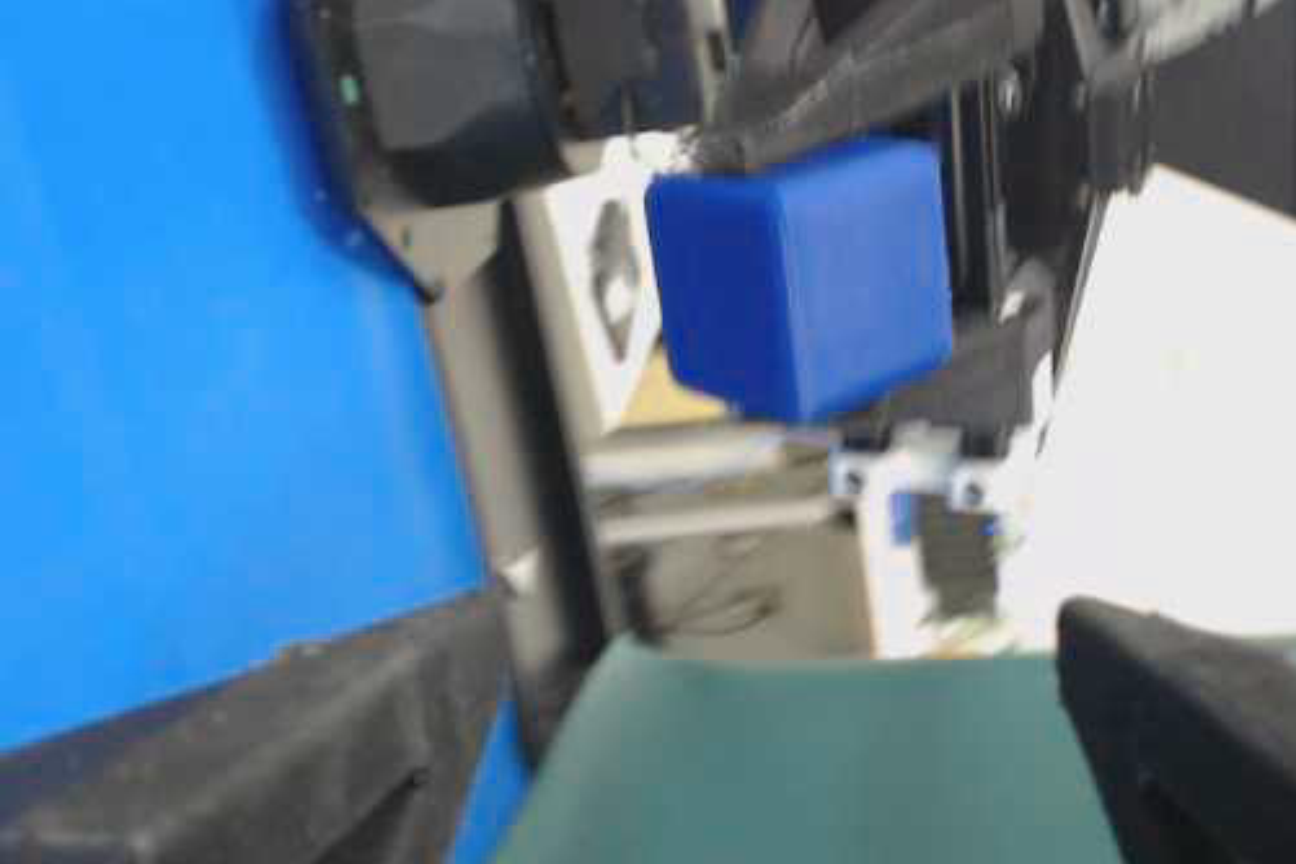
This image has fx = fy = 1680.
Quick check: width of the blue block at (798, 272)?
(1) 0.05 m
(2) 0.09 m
1
